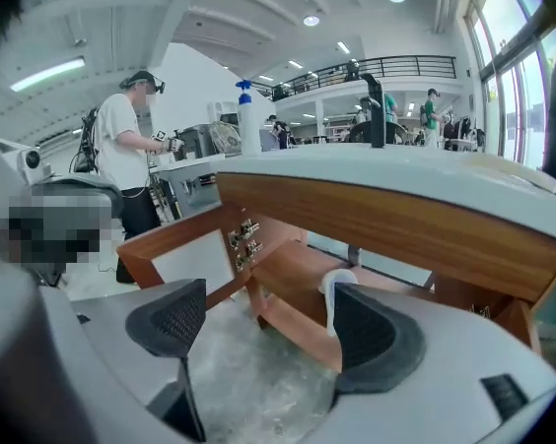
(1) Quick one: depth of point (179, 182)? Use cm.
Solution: 78.9 cm.
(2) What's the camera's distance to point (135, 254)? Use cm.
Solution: 21.4 cm.
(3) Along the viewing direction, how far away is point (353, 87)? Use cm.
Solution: 382.5 cm.
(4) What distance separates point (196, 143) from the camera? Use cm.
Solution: 213.3 cm.
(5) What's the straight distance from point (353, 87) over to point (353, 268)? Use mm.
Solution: 6430 mm.
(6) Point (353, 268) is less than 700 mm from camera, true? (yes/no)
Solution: Yes.
